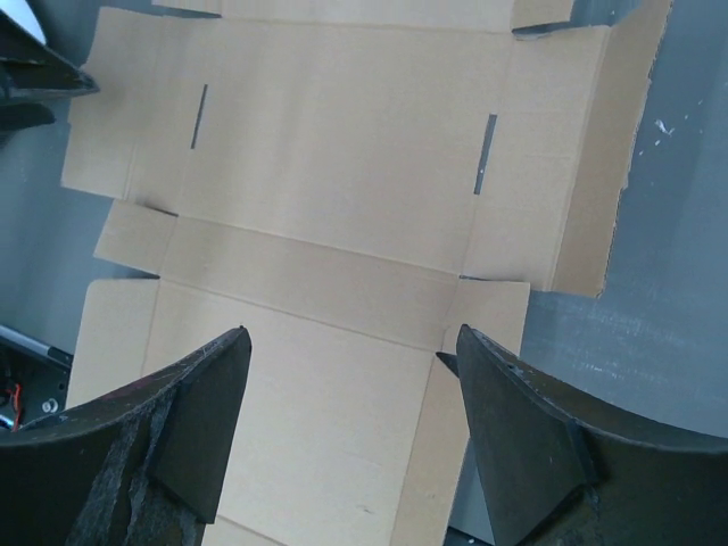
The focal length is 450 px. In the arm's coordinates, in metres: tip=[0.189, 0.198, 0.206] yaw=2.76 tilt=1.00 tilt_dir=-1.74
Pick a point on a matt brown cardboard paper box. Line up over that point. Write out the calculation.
Matt brown cardboard paper box: at (309, 148)
Spot straight below the gripper: (436, 327)
Error right in the picture ≈ -0.102 m
Error up in the picture ≈ 0.145 m
Picture right, in the arm's axes = (cos(yaw), sin(yaw)) = (cos(2.76), sin(2.76)) = (-0.928, 0.372)
Picture up, in the arm's axes = (-sin(yaw), cos(yaw)) = (-0.372, -0.928)
Move = error right · picture right + error up · picture up = -0.102 · (-0.928, 0.372) + 0.145 · (-0.372, -0.928) = (0.041, -0.173) m
Target = tip + move = (0.189, 0.198) + (0.041, -0.173) = (0.230, 0.025) m
Distance to move = √(0.041² + (-0.173)²) = 0.178 m
Already lined up (within 0.02 m)? 0.178 ≥ 0.02, so no
